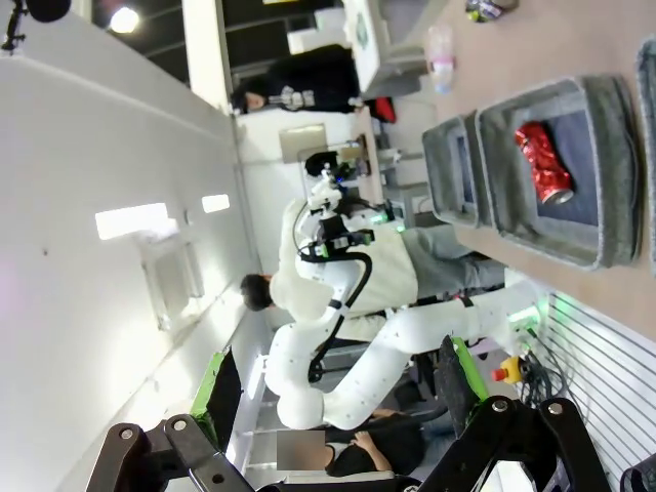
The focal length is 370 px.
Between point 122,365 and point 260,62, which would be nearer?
point 122,365

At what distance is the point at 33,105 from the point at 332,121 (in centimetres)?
513.5

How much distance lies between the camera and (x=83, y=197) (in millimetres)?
1946

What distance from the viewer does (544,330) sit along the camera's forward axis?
0.806m

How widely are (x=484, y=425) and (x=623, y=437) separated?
2.445 ft

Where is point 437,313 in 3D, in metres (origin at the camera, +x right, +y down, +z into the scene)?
(0.265, 0.142, 0.860)

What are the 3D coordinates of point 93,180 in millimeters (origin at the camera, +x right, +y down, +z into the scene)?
(-1503, -470, 2071)

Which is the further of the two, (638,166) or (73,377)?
(73,377)

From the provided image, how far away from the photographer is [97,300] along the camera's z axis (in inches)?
76.36

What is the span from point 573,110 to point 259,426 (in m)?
4.312

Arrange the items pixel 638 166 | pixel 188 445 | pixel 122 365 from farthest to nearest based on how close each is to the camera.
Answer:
pixel 122 365 > pixel 638 166 > pixel 188 445

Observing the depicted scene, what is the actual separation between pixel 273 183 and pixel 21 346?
16.925 ft

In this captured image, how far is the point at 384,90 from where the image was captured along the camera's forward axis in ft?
7.007

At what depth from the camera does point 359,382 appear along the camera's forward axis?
836 mm

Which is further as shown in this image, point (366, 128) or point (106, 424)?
point (366, 128)

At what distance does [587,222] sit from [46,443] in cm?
210.5

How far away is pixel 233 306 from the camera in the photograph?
437.5cm

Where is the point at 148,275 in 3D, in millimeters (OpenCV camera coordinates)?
(-1310, 160, 2548)

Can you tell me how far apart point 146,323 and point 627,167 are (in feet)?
9.002

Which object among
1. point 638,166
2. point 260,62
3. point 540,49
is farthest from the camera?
point 260,62

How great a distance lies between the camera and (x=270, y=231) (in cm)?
621.3

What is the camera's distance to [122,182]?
2434 millimetres

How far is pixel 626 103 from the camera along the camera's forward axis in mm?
293
